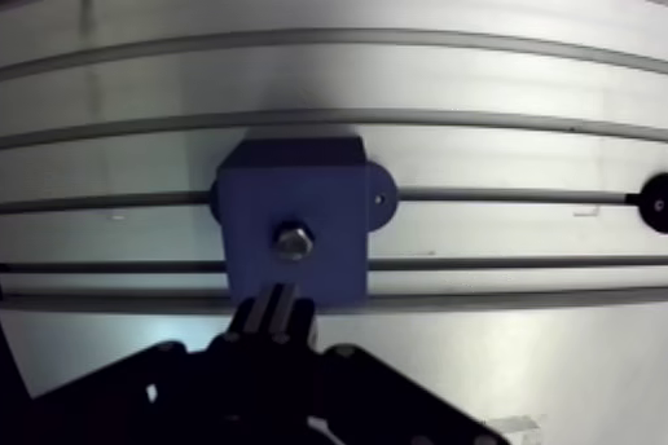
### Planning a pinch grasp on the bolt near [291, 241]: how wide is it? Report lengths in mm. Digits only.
19

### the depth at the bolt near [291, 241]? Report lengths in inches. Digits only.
9.6

